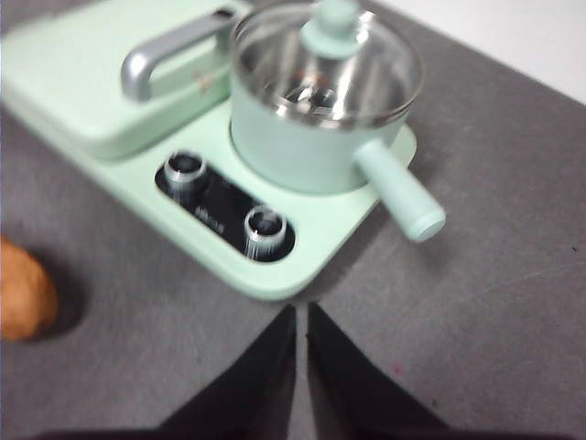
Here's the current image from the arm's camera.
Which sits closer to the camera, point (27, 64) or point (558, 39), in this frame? point (27, 64)
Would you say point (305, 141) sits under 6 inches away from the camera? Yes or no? no
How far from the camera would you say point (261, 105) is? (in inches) 12.1 inches
